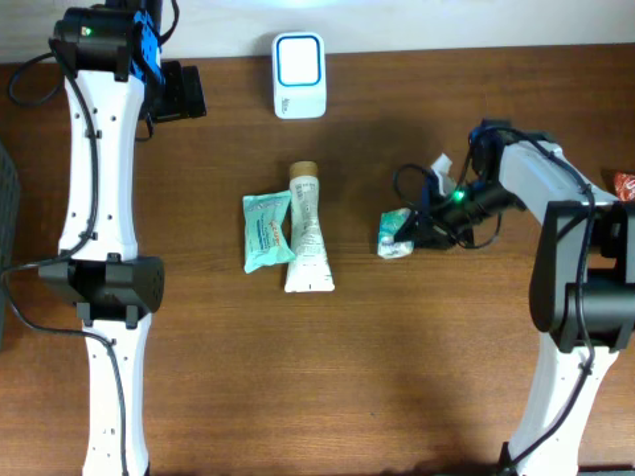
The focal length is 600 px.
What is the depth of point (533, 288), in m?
0.598
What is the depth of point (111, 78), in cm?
56.1
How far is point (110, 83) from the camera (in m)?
0.561
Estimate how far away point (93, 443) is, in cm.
66.7
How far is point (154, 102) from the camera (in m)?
0.709
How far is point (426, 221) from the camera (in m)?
0.846
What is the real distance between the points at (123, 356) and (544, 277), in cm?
43.7
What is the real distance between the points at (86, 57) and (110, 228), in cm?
16.0
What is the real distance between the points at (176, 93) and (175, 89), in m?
0.005
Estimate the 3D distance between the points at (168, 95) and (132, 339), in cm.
29.9
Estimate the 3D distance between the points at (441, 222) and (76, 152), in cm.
50.2
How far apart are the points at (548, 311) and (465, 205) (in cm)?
29.5
